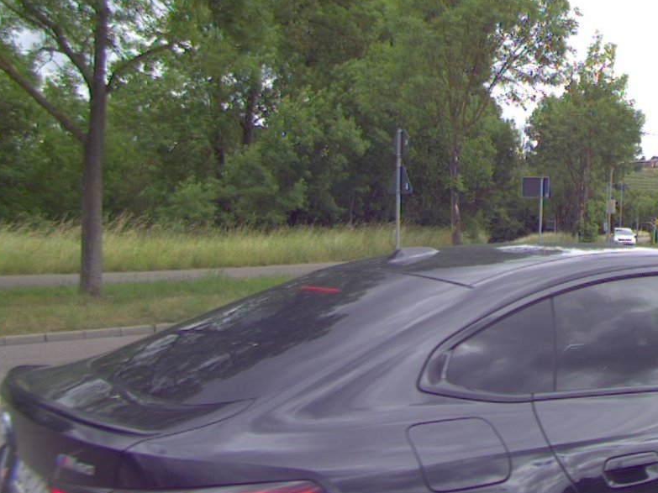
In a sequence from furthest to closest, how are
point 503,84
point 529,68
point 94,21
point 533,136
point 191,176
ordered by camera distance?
point 533,136 → point 191,176 → point 503,84 → point 529,68 → point 94,21

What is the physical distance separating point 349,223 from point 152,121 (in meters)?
9.86

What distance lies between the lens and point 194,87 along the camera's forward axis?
38271 mm

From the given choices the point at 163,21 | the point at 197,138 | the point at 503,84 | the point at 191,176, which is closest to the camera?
the point at 163,21

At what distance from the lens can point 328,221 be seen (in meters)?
37.6

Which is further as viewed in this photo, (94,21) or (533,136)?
(533,136)

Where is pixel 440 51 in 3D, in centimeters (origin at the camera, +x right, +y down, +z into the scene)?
(322, -538, 2352)

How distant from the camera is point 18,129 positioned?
4338 centimetres

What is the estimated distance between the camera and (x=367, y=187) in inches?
1561

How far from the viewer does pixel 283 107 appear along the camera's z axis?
3428cm

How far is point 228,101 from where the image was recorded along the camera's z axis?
124ft

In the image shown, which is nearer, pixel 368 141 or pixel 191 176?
pixel 191 176

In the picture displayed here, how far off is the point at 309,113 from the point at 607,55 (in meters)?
12.5

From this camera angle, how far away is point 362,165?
38.7 meters

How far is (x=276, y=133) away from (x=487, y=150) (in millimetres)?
15129

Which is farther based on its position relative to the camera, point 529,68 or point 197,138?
point 197,138

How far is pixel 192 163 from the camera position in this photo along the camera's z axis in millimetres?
37142

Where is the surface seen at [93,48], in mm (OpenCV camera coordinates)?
(-3865, -3243, 15032)

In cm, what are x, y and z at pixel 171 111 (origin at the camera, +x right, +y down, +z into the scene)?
(-679, -583, 3898)

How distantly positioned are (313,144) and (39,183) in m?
23.7

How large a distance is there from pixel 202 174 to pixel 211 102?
3.38 m

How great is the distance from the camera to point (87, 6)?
49.2 ft

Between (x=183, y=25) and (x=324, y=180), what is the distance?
21.5 m
